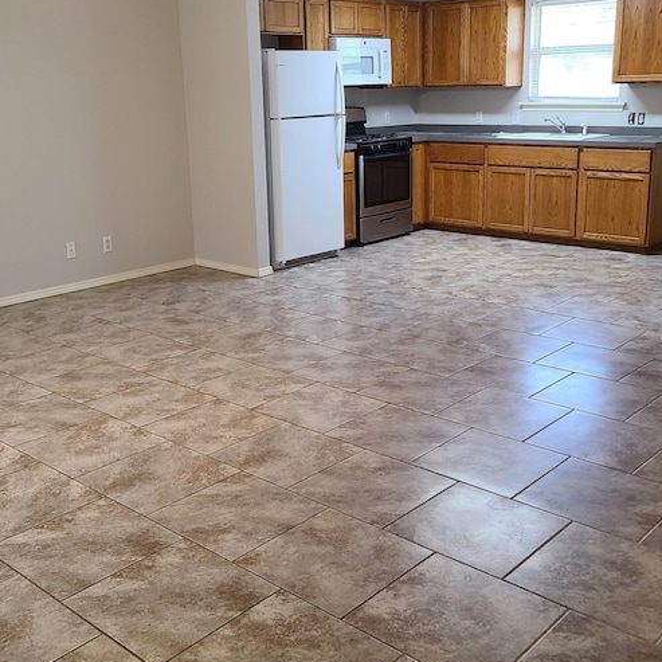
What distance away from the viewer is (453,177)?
25.0 ft

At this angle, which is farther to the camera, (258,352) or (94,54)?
(94,54)

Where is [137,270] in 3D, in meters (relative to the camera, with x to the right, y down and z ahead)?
(-1.50, -0.47, 6.30)

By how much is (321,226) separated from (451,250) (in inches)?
48.4

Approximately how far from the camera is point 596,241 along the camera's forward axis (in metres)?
6.82

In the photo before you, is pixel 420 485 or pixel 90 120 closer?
pixel 420 485

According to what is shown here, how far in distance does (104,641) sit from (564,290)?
4231mm

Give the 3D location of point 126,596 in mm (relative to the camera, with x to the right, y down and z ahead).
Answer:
(-581, 756, 2351)

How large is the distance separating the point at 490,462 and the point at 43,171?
3.91m

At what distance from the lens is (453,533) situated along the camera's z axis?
2626mm

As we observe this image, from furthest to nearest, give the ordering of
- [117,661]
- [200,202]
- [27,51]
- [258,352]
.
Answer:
1. [200,202]
2. [27,51]
3. [258,352]
4. [117,661]

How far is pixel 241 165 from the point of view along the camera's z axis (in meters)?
6.04

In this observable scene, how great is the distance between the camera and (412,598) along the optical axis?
230cm

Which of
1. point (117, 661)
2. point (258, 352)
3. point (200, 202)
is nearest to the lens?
point (117, 661)

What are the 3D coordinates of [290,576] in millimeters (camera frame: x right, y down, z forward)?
(-118, 723, 2425)

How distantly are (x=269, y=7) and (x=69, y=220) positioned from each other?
89.8 inches

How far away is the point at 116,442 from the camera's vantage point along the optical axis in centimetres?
339

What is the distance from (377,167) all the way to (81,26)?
277cm

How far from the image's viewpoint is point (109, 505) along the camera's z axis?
2.87 m

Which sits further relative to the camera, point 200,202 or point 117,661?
point 200,202

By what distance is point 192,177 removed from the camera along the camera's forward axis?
645cm

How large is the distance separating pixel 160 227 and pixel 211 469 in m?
3.62

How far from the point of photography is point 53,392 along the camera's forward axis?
13.0 feet
